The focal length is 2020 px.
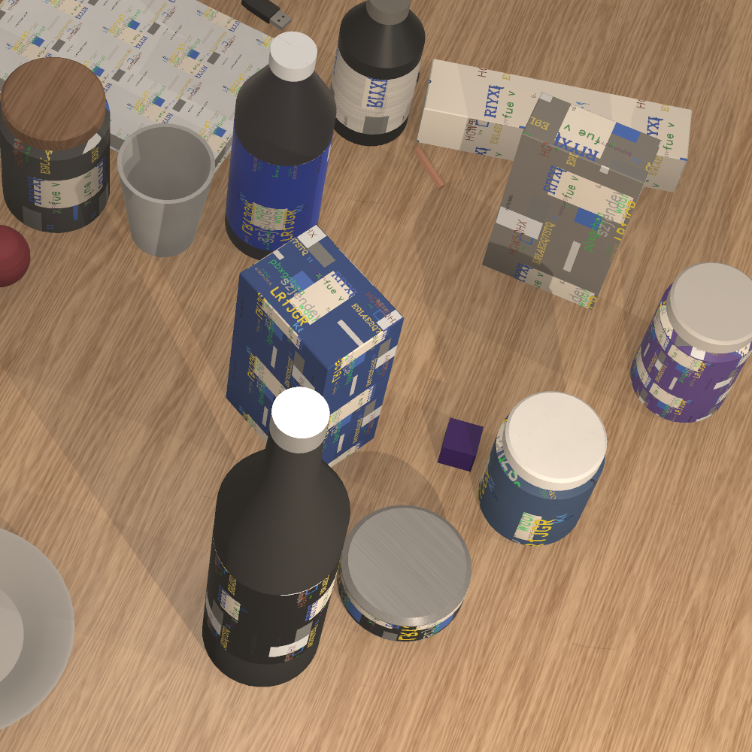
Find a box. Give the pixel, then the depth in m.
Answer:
(313, 340), 1.224 m

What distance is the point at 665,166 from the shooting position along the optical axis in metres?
1.48

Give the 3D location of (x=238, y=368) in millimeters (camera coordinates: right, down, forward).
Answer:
(-90, -5, 1332)

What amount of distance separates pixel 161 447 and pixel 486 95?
1.183 feet

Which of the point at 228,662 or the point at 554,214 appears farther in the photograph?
the point at 554,214

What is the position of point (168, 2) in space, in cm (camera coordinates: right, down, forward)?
(-15.6, -28.0, 151.7)

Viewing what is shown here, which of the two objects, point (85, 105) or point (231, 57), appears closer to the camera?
point (85, 105)

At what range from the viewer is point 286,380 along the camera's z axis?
127.6 centimetres

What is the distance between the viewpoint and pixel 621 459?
139.5 cm

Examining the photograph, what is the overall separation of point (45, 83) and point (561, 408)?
0.41m

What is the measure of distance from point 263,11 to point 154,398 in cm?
34.0

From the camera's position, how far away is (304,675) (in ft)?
4.24

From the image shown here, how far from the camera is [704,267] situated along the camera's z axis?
134.5 centimetres

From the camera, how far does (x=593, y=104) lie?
4.884 ft

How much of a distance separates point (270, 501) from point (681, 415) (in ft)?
1.34

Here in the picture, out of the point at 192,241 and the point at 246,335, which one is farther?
the point at 192,241

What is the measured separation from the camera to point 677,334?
133.3 centimetres

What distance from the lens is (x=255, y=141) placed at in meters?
1.32
